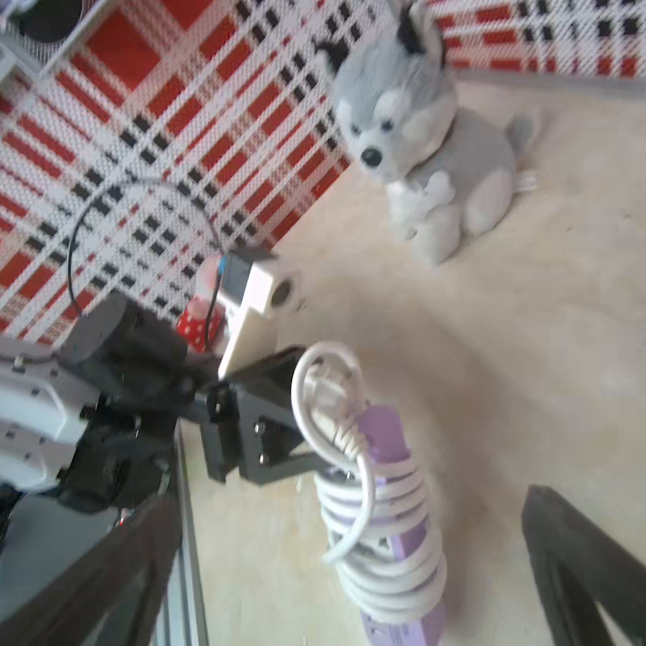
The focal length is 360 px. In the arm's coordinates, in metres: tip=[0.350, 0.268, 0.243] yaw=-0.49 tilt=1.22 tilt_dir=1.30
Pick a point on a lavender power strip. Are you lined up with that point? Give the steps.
Lavender power strip: at (380, 420)
Going straight down, the gripper lands at: (521, 599)
Error right in the image ≈ -0.038 m
Error up in the image ≈ 0.077 m
Image right, in the arm's axes = (cos(yaw), sin(yaw)) = (cos(-0.49), sin(-0.49)) = (0.882, -0.471)
Image up, in the arm's axes = (-sin(yaw), cos(yaw)) = (0.471, 0.882)
Move = error right · image right + error up · image up = -0.038 · (0.882, -0.471) + 0.077 · (0.471, 0.882) = (0.003, 0.086) m
Target = tip + move = (0.350, 0.268) + (0.003, 0.086) = (0.353, 0.354) m
Length of the move = √(0.003² + 0.086²) = 0.086 m
Lined up (within 0.02 m)? 0.086 ≥ 0.02, so no
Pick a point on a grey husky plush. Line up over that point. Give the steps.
Grey husky plush: at (427, 146)
Going straight down, the gripper lands at: (521, 599)
Error right in the image ≈ 0.032 m (measured in the arm's xy plane; from this camera angle, the point appears left of the landing spot)
Error up in the image ≈ 0.308 m
Image right, in the arm's axes = (cos(yaw), sin(yaw)) = (cos(-0.49), sin(-0.49)) = (0.882, -0.471)
Image up, in the arm's axes = (-sin(yaw), cos(yaw)) = (0.471, 0.882)
Move = error right · image right + error up · image up = 0.032 · (0.882, -0.471) + 0.308 · (0.471, 0.882) = (0.173, 0.257) m
Target = tip + move = (0.350, 0.268) + (0.173, 0.257) = (0.523, 0.525) m
Length of the move = √(0.173² + 0.257²) = 0.310 m
Lined up before the move (within 0.02 m)? 0.310 ≥ 0.02, so no
